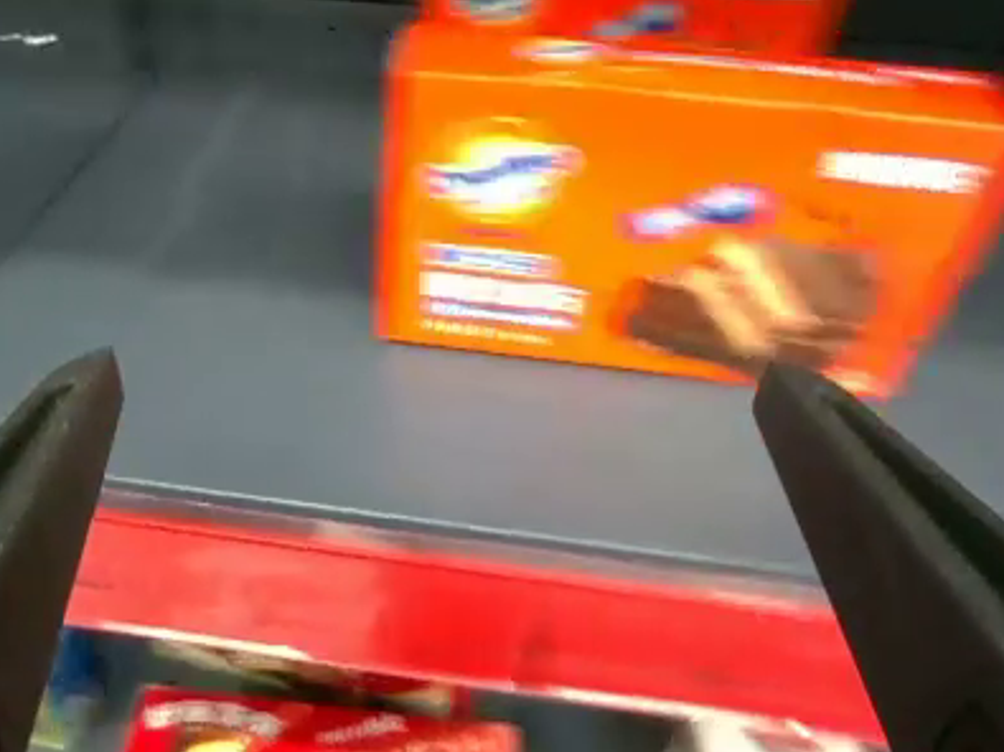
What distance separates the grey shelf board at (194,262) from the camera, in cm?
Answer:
Around 35.3 cm
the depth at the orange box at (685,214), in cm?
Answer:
Around 26.6 cm
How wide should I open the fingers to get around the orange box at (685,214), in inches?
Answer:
Around 4.2 in
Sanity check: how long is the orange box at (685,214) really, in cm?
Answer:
Around 18.8 cm
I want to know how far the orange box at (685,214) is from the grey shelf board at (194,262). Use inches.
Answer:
Around 7.7 in
